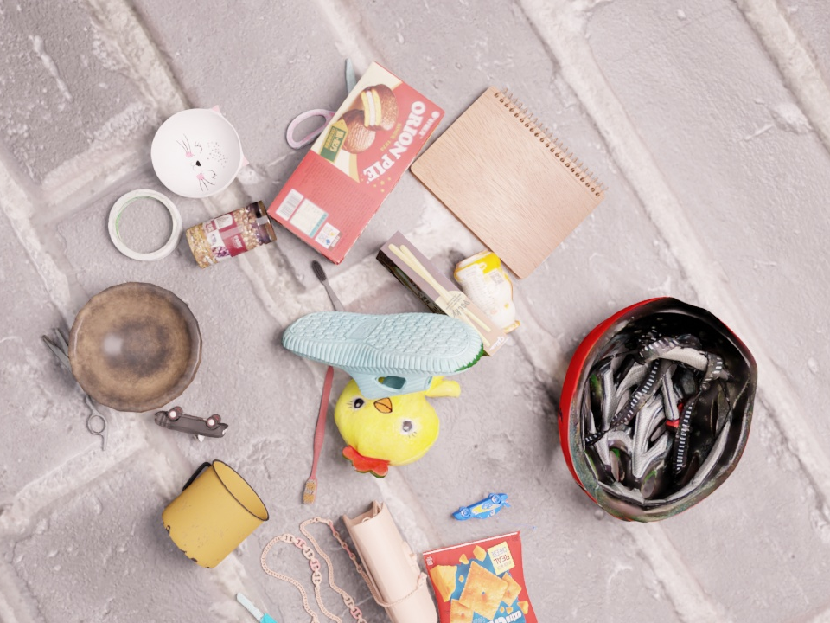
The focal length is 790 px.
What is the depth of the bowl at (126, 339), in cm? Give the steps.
Endpoints: (68, 347), (202, 347)
Real size ≈ 16.9 cm
Apparent size = 202 - 68 = 134 px
Distance = focal length × real size / apparent size = 790 × 16.9 / 134 = 99.6 cm
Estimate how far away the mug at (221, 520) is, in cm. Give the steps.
Endpoints: (176, 546), (246, 481)
Real size ≈ 12.0 cm
Apparent size = √((246 - 176)² + (546 - 481)²) = 96 px
Distance = focal length × real size / apparent size = 790 × 12.0 / 96 = 98.8 cm
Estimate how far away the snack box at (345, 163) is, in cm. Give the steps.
Endpoints: (409, 85), (300, 240)
Real size ≈ 24.1 cm
Apparent size = √((409 - 300)² + (240 - 85)²) = 189 px
Distance = focal length × real size / apparent size = 790 × 24.1 / 189 = 100.7 cm
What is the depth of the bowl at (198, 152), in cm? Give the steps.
Endpoints: (150, 159), (246, 160)
Real size ≈ 12.3 cm
Apparent size = √((246 - 150)² + (160 - 159)²) = 96 px
Distance = focal length × real size / apparent size = 790 × 12.3 / 96 = 101.2 cm
